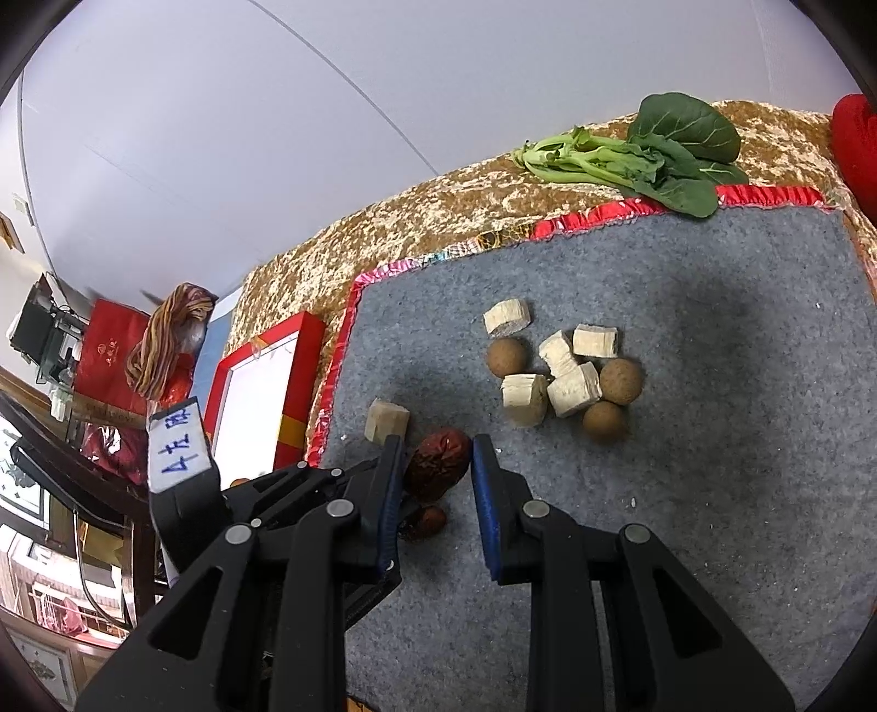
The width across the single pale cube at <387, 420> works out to 2.8 centimetres.
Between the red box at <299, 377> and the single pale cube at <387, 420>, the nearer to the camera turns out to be the single pale cube.
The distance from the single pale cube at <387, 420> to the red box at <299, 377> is 12.7 centimetres.
